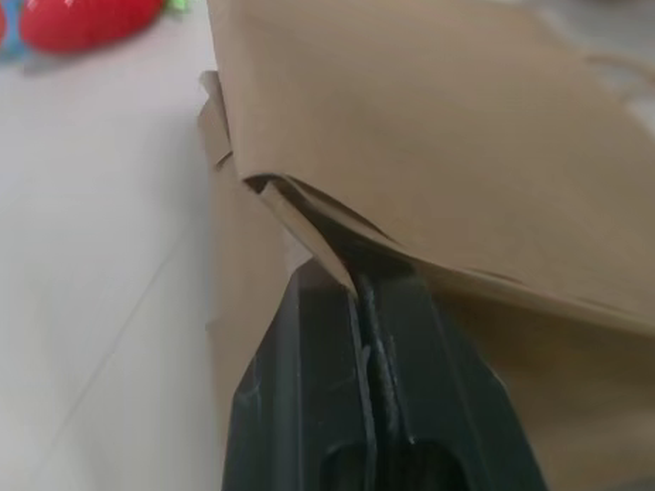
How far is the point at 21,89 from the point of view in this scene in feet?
1.180

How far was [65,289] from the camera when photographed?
0.228 m

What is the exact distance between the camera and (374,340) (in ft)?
0.220

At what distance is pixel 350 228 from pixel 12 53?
0.373 m

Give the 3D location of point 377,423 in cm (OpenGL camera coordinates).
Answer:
(0.5, -2.0, -6.3)

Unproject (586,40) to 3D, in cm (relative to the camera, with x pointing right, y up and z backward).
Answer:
(11.9, 9.4, -26.0)

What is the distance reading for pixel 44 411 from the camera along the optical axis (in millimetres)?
193

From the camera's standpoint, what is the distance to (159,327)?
205 millimetres

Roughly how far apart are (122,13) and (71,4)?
3.0 cm

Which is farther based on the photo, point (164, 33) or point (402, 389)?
point (164, 33)

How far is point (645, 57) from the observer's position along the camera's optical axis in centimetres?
24.3

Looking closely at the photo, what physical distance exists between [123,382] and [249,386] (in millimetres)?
147

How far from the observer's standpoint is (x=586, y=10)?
27.2 cm

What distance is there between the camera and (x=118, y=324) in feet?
0.691

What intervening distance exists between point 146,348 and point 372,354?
0.154 meters

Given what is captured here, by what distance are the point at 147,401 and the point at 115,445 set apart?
1.7 cm

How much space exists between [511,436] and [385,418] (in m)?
0.013

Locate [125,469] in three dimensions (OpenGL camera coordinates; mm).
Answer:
(-64, -71, -173)

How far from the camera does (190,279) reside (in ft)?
0.710
